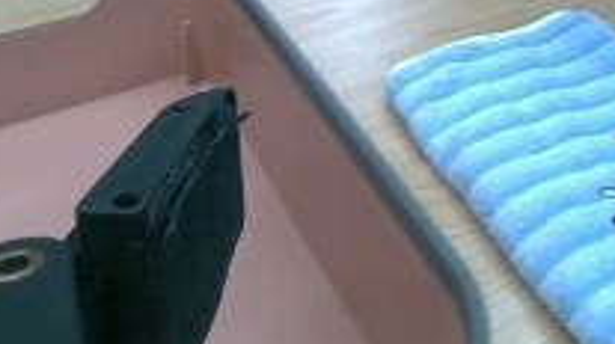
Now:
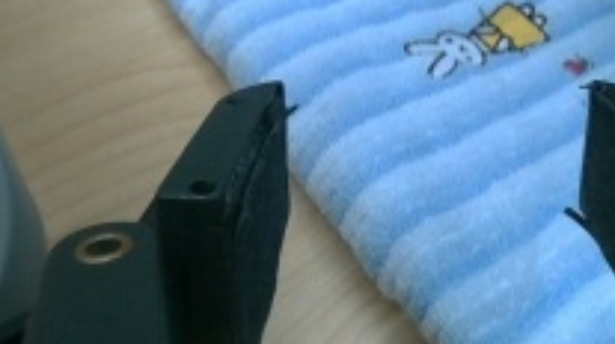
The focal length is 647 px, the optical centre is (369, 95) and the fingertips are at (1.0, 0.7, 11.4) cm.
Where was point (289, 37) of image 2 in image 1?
[517, 176]
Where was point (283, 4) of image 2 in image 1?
[508, 149]
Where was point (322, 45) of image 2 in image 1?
[542, 185]
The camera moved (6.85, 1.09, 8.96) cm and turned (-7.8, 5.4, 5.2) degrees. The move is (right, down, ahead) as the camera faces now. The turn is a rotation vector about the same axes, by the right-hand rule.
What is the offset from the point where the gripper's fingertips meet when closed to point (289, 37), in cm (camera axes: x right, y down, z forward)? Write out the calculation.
Match in image 1: (517, 176)
Lens distortion: small
Corrected for the turn = (517, 176) rotated by (7.8, -5.4, -5.2) degrees = (456, 76)
Shift in x = 456 - 289 = 167 px
Pixels from centre = 456 - 369 = 87 px
Depth = (focal length · move right - pixels from centre · move ahead) / shift = (647 · 6.85 - 87 · 8.96) / 167 = (4431.95 - 779.52) / 167 = 3652.43 / 167 = 21.9 cm
Right of the camera = (x - centre x) · depth / focal length = (289 - 369) · 21.9 / 647 = -2.7 cm
Down from the camera = (y - centre y) · depth / focal length = (37 - 95) · 21.9 / 647 = -2.0 cm
Offset = (right, down, depth) - fingertips = (-2.7, -2.0, 21.9) - (1.0, 0.7, 11.4) = (-3.7, -2.7, 10.5) cm
If I closed now, would that point be between the fingertips? no
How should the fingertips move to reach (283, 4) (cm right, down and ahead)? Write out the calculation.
Match in image 1: (508, 149)
Lens distortion: small
Corrected for the turn = (508, 149) rotated by (7.8, -5.4, -5.2) degrees = (445, 51)
Shift in x = 445 - 283 = 162 px
Pixels from centre = 445 - 369 = 76 px
Depth = (focal length · move right - pixels from centre · move ahead) / shift = (647 · 6.85 - 76 · 8.96) / 162 = (4431.95 - 680.96) / 162 = 3750.99 / 162 = 23.2 cm
Right of the camera = (x - centre x) · depth / focal length = (283 - 369) · 23.2 / 647 = -3.1 cm
Down from the camera = (y - centre y) · depth / focal length = (4 - 95) · 23.2 / 647 = -3.3 cm
Offset = (right, down, depth) - fingertips = (-3.1, -3.3, 23.2) - (1.0, 0.7, 11.4) = (-4.1, -4.0, 11.8) cm
If I closed now, would that point be between the fingertips? no
